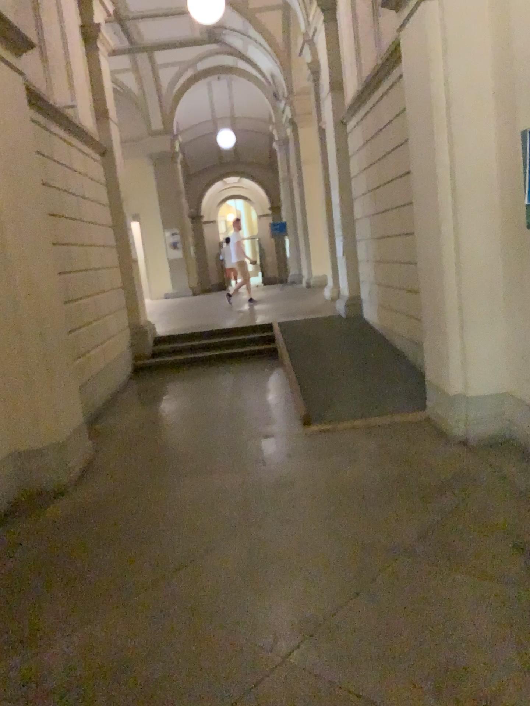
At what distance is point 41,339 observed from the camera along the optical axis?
3988 millimetres

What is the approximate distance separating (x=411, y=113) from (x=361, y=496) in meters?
2.59

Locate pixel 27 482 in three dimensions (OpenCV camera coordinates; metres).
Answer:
(-1.59, 0.88, 3.96)

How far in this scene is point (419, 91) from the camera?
3.91 metres

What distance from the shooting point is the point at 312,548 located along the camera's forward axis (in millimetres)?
2877

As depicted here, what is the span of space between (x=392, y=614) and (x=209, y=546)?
106 centimetres

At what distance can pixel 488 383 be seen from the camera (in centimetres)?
397

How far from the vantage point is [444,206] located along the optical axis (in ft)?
12.7

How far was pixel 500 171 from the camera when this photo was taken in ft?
12.0

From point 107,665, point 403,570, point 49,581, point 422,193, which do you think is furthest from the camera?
point 422,193

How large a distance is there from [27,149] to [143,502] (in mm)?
2459

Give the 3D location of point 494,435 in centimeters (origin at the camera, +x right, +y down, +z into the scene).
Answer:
(156, 58, 405)

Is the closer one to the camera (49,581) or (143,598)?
(143,598)

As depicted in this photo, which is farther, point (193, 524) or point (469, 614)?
point (193, 524)

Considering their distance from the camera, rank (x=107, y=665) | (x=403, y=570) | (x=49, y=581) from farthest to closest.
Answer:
1. (x=49, y=581)
2. (x=403, y=570)
3. (x=107, y=665)

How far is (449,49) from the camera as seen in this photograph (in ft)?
12.0

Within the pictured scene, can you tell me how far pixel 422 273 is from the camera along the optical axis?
13.5 ft

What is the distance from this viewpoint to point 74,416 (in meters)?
4.29

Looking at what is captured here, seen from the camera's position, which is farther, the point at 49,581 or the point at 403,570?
the point at 49,581

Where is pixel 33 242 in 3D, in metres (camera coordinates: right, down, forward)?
(-1.56, -0.73, 3.97)

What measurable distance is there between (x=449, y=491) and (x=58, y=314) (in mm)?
2870

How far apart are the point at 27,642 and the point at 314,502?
5.36ft

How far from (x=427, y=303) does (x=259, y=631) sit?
2609 mm
